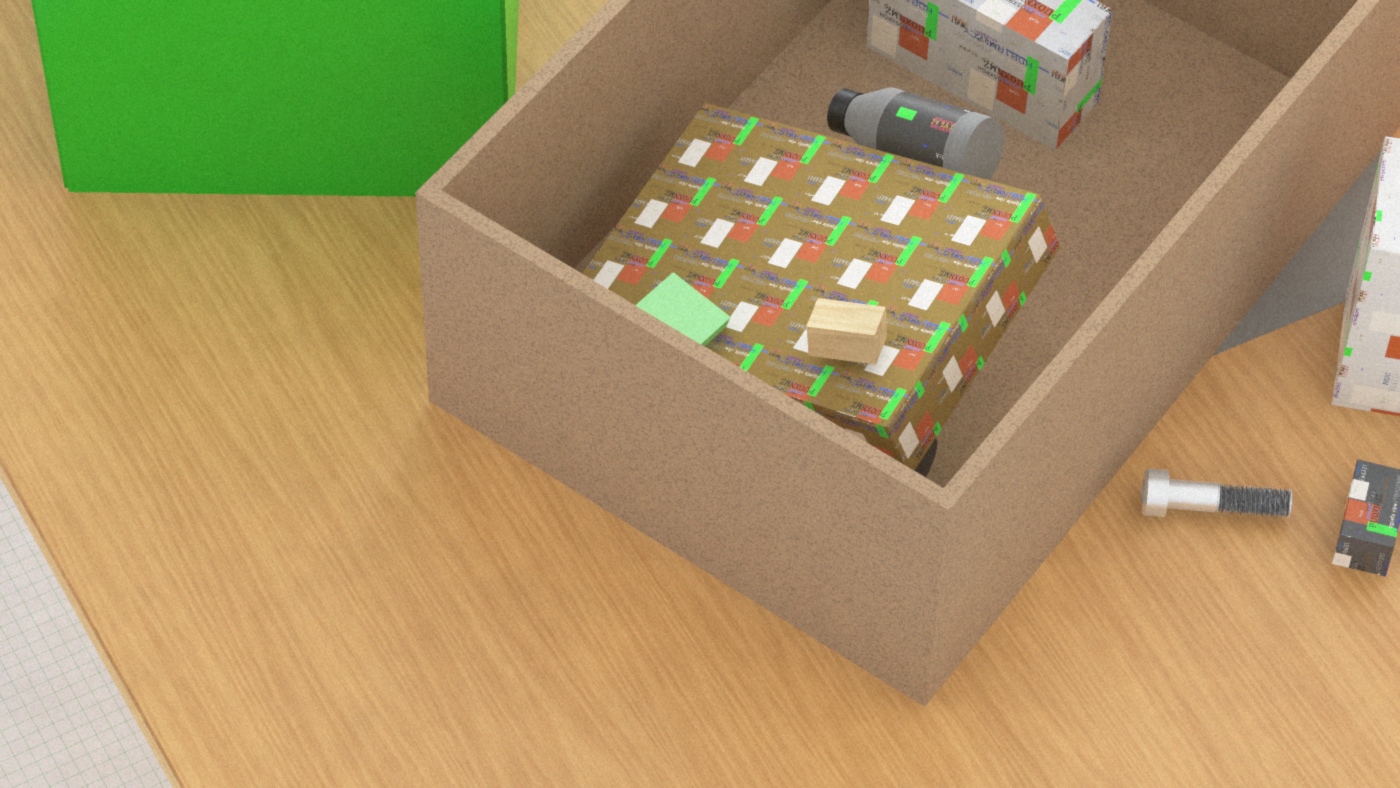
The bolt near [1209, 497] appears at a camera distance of 256 cm.
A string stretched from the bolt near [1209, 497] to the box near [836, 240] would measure 30 cm.
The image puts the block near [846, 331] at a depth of 244 cm.
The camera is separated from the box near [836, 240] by 253 cm.
